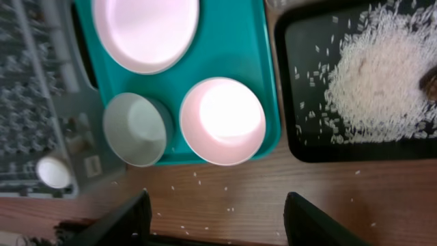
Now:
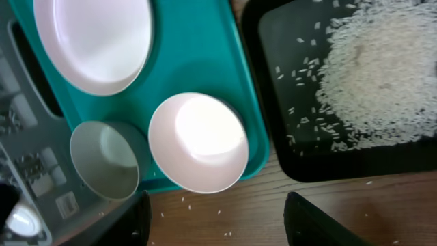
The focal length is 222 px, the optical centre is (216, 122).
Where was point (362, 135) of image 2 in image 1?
[356, 131]
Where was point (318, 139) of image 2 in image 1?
[321, 130]
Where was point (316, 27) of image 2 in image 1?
[332, 39]
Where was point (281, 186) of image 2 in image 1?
[284, 169]
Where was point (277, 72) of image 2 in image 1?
[295, 71]
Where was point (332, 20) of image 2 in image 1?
[345, 35]
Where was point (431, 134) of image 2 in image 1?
[410, 135]
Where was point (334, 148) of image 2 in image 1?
[333, 140]
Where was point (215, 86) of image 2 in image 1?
[241, 77]
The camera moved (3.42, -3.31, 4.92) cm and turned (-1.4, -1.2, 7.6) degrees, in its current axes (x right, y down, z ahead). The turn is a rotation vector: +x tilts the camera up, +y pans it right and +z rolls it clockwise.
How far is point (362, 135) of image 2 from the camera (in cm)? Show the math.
In image 1: (356, 131)
Lens distortion: small
Without the rotation = (356, 131) rotated by (1.4, 1.2, -7.6) degrees = (362, 107)
Shift in y = 107 - 135 = -28 px
Pixels from centre = 107 - 122 = -15 px
Depth = (focal length * move down - pixels from centre * move ahead) / shift = (222 * (-3.31) - (-15) * 4.92) / (-28) = (-734.82 - (-73.8)) / (-28) = -661.02 / (-28) = 23.6 cm
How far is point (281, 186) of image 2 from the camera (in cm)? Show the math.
In image 1: (284, 169)
Lens distortion: small
Without the rotation = (284, 169) rotated by (1.4, 1.2, -7.6) degrees = (294, 154)
Shift in y = 154 - 186 = -32 px
Pixels from centre = 154 - 122 = 32 px
Depth = (focal length * move down - pixels from centre * move ahead) / shift = (222 * (-3.31) - 32 * 4.92) / (-32) = (-734.82 - 157.44) / (-32) = -892.26 / (-32) = 27.9 cm
